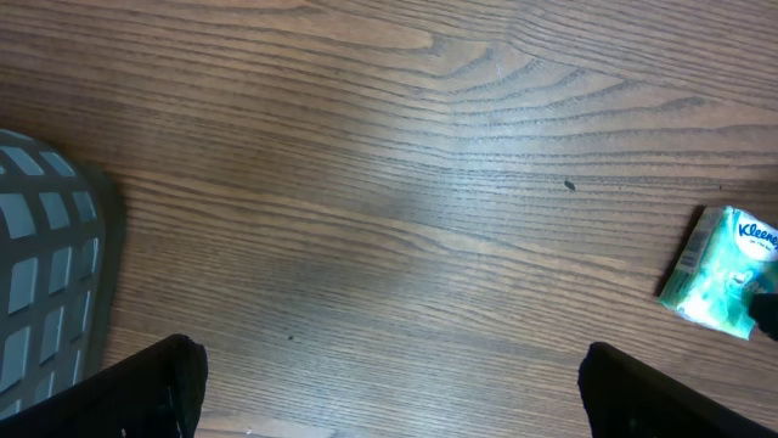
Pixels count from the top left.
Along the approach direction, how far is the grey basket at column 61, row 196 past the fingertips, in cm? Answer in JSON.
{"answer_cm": 10.4}
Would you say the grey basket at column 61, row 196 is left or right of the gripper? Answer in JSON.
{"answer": "left"}
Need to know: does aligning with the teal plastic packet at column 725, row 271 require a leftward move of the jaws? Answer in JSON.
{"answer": false}
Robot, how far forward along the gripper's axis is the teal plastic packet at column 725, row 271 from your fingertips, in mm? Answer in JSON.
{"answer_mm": 139}
